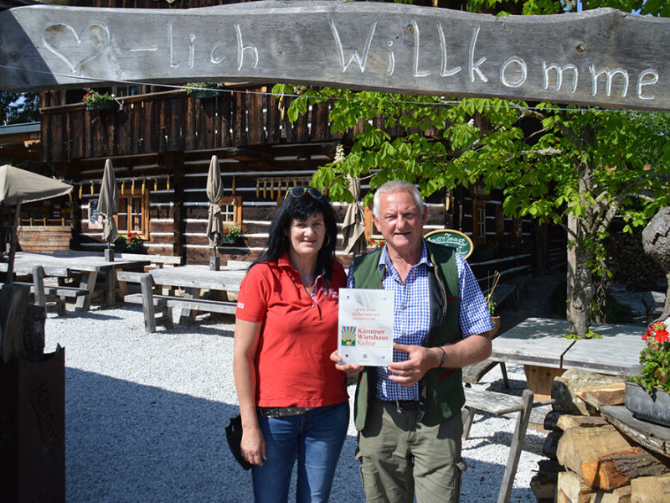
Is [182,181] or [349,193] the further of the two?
[182,181]

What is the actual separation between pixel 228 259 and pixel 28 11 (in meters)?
10.2

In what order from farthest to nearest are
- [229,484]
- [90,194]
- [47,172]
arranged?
[47,172] > [90,194] > [229,484]

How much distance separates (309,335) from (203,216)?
11.8 meters

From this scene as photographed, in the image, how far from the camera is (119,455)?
4.66 m

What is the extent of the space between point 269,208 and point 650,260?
10.1 m

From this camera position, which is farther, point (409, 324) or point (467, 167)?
point (467, 167)

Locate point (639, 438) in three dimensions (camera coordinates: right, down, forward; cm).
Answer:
(155, 95, 264)

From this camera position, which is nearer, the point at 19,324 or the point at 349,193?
the point at 19,324

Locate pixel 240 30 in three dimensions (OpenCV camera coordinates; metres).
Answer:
(-0.51, -1.19, 2.83)

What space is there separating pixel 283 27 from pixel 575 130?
17.7ft

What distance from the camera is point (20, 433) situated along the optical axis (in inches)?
120

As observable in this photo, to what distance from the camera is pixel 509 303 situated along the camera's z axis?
1234cm

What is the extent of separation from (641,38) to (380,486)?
2589 millimetres

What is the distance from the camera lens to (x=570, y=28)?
271 centimetres

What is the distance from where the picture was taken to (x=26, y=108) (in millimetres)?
31703

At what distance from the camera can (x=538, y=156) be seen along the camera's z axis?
7734 mm

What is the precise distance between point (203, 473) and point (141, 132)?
10455 millimetres

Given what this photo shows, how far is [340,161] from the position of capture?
662 cm

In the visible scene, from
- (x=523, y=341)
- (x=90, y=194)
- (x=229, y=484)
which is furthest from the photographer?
(x=90, y=194)

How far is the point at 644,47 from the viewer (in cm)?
268

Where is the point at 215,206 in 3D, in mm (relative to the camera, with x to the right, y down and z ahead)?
(-2430, -914, 10749)

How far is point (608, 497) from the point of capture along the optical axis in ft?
9.20
